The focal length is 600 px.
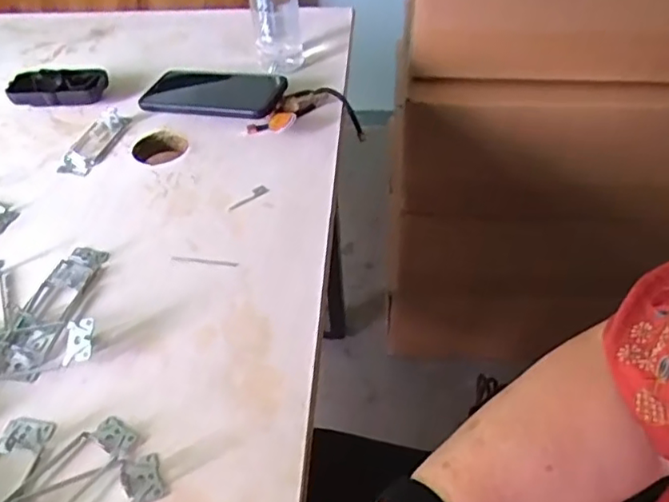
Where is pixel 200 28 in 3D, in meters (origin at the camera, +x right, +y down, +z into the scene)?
(-0.186, -0.308, 0.827)

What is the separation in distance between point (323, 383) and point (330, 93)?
65.7cm

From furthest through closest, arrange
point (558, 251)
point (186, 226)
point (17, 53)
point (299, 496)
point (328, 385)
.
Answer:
point (328, 385) → point (558, 251) → point (17, 53) → point (186, 226) → point (299, 496)

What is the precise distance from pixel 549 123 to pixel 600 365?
0.51 metres

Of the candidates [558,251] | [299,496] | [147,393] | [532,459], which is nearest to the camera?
[532,459]

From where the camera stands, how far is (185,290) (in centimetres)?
49.7

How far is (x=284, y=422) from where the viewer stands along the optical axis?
1.356 ft

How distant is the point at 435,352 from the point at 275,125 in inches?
25.90

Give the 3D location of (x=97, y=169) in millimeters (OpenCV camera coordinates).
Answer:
(-245, -84, 616)

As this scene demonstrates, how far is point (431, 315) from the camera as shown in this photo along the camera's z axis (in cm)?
106.7

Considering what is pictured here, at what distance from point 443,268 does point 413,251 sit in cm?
6.6

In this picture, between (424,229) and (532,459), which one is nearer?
(532,459)

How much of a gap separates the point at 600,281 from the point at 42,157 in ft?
2.81

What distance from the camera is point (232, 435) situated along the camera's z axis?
408 millimetres

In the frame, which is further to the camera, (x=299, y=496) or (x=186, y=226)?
(x=186, y=226)

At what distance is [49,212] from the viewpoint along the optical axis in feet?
1.88

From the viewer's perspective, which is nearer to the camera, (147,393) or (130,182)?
(147,393)

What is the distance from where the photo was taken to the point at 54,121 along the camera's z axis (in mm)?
683

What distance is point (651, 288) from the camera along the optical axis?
0.35 metres

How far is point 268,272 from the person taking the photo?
509 millimetres

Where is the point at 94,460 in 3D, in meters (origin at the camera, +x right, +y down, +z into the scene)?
(-0.157, 0.137, 0.390)

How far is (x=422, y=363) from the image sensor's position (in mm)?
1186

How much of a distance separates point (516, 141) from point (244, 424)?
57.4 cm
